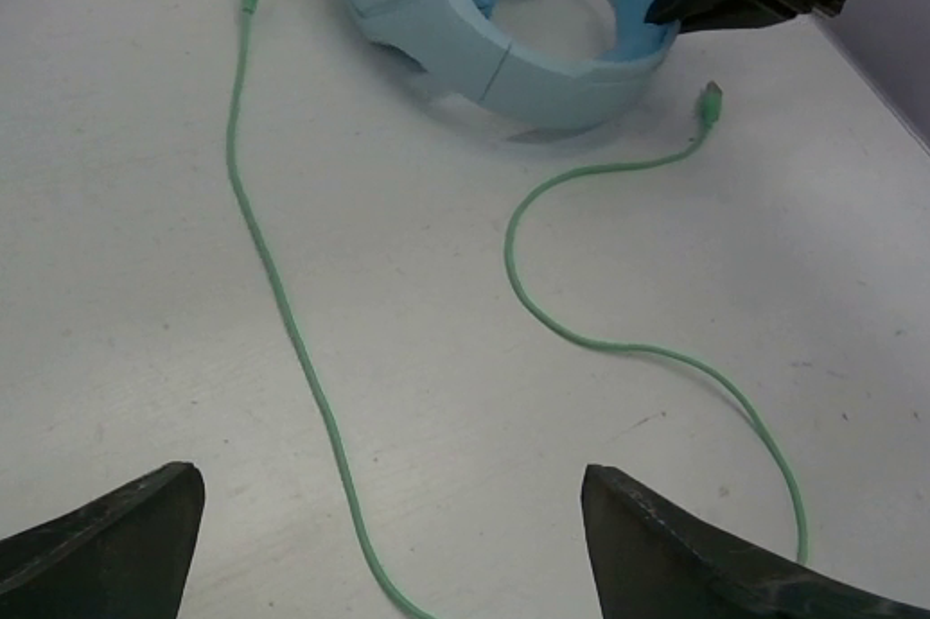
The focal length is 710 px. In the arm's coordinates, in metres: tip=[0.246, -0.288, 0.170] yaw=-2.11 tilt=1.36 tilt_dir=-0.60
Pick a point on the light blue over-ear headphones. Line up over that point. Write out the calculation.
Light blue over-ear headphones: at (429, 9)
Spot straight below the gripper: (298, 608)
Error right in the picture: about 0.038 m
Error up in the picture: about 0.292 m
Picture right, in the arm's axes = (cos(yaw), sin(yaw)) = (cos(-2.11), sin(-2.11)) = (-0.513, -0.858)
Picture up, in the arm's axes = (-sin(yaw), cos(yaw)) = (0.858, -0.513)
Move = error right * picture right + error up * picture up = 0.038 * (-0.513, -0.858) + 0.292 * (0.858, -0.513) = (0.231, -0.182) m
New position = tip + move = (0.246, -0.288) + (0.231, -0.182) = (0.477, -0.470) m
Length of the move = sqrt(0.231^2 + (-0.182)^2) = 0.294 m
Already lined up (within 0.02 m)? 0.294 >= 0.02, so no
